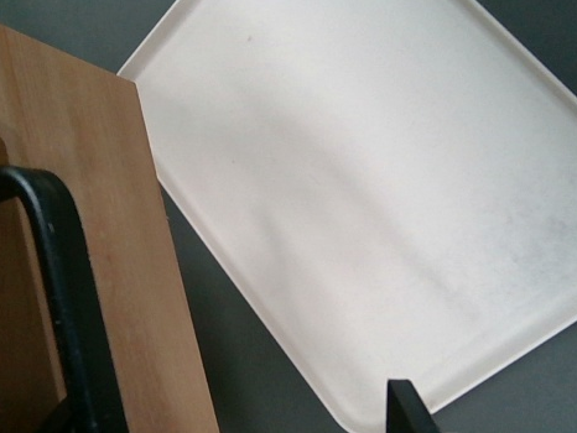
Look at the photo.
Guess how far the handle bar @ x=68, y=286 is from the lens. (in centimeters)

11.6

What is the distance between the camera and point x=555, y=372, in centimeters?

32.4

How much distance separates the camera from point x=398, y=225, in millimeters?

358

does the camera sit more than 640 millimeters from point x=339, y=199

no

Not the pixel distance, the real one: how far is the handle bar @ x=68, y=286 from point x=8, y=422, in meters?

0.049

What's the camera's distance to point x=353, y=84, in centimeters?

36.7

